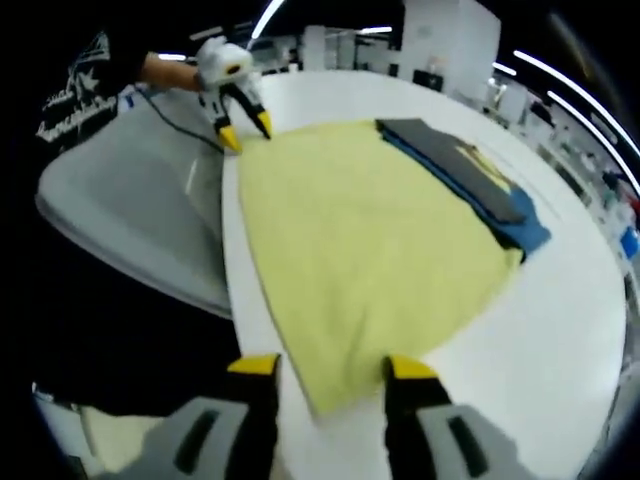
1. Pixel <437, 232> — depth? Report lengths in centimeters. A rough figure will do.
18 cm
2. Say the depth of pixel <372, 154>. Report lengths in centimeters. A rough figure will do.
26 cm
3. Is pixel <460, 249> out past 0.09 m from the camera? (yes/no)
yes
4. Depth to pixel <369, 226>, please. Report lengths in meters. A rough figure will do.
0.18 m
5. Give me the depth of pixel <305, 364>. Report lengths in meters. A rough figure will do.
0.12 m
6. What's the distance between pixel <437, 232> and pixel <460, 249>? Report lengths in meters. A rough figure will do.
0.03 m
